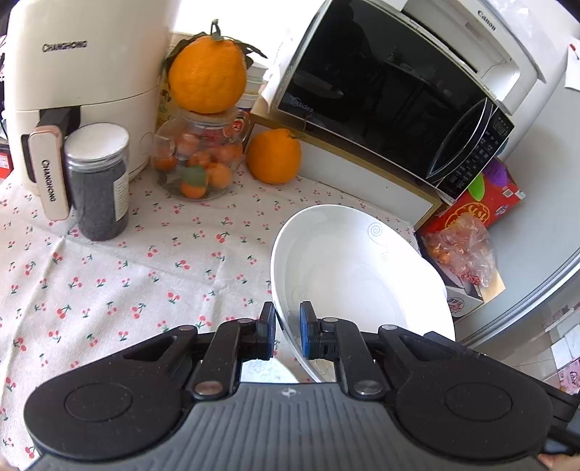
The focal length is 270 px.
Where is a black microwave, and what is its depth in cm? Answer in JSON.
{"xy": [367, 75], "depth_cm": 35.8}
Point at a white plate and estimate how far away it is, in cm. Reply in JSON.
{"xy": [335, 257], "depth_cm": 21.3}
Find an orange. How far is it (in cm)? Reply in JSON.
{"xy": [274, 154], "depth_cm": 41.5}
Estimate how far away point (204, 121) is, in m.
0.292
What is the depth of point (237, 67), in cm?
24.9
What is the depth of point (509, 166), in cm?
71.3
